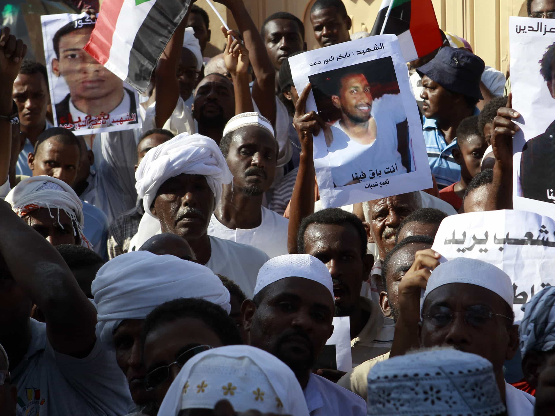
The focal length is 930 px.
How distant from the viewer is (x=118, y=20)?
639cm

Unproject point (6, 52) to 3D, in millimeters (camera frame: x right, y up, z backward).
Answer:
(-1428, 820, -4895)

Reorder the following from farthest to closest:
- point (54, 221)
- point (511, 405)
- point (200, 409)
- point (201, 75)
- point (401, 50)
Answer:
point (201, 75) > point (401, 50) > point (54, 221) > point (511, 405) > point (200, 409)

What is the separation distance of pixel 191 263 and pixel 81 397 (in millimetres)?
616

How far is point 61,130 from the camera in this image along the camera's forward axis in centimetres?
622

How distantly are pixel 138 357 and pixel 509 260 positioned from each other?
1465 millimetres

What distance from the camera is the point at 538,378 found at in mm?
2451

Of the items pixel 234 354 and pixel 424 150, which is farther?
pixel 424 150

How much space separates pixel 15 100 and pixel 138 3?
4.61ft

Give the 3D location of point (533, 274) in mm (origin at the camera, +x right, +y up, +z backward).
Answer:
(983, -254, -3538)

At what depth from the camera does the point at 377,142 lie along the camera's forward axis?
488cm

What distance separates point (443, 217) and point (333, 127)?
0.79m

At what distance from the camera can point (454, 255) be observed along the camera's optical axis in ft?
12.1

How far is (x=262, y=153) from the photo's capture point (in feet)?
18.3

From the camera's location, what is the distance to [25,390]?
3295 mm

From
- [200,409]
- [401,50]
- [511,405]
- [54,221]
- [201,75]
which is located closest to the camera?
[200,409]

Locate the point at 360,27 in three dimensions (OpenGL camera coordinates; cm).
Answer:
(104, 228, -1162)

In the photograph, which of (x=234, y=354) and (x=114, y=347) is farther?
(x=114, y=347)

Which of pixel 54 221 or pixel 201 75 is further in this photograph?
pixel 201 75

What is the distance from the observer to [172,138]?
5.41 m

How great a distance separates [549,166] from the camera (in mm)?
4067

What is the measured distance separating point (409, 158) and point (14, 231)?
2.21 m

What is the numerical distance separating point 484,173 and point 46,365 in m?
2.55
